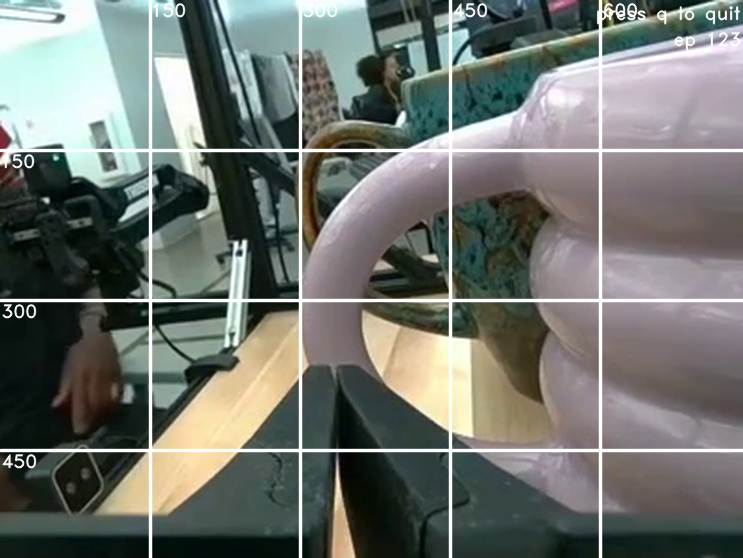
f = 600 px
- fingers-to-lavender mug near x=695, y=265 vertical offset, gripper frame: up: 3 cm
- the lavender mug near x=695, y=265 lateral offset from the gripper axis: right: 5 cm
